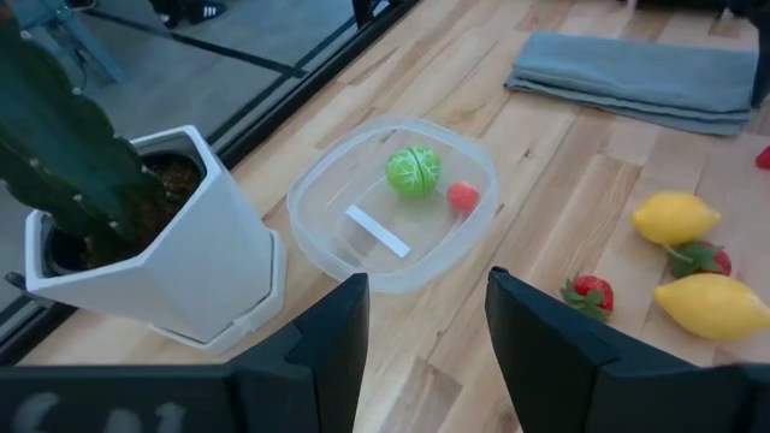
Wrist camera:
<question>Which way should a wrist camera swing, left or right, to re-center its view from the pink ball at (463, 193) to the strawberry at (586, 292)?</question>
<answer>Right</answer>
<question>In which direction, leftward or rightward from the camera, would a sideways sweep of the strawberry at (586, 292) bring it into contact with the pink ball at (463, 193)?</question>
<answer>Leftward</answer>
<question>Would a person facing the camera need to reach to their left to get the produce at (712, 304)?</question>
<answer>Yes</answer>
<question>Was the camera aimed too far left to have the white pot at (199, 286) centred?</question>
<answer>No</answer>
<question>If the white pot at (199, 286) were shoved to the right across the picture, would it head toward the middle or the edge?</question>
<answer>The middle</answer>
